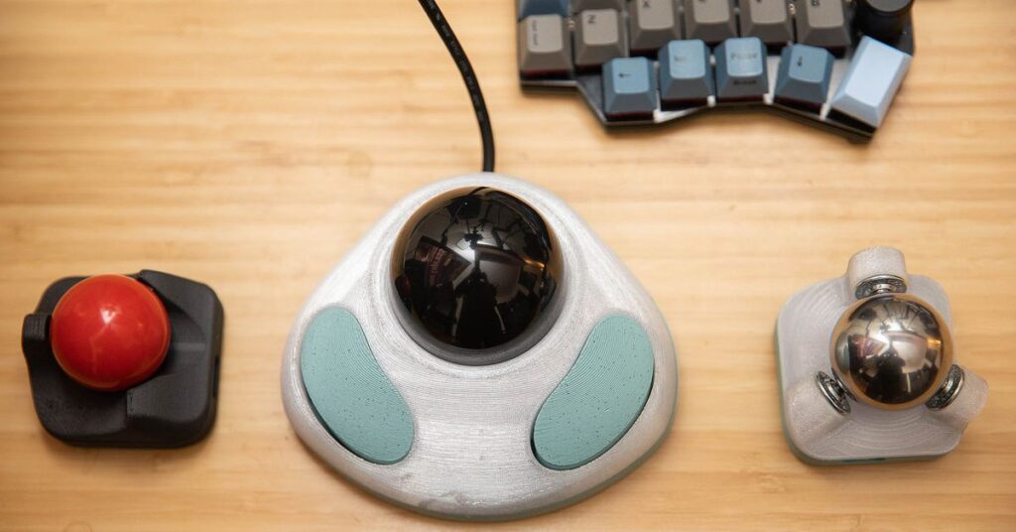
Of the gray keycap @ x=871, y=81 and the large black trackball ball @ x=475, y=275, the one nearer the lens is the large black trackball ball.
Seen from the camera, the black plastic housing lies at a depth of 0.48 m.
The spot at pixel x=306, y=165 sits 0.52 m from the camera.
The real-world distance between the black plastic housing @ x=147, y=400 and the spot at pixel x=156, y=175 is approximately 0.09 m.
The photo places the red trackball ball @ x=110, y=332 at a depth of 0.46 m.
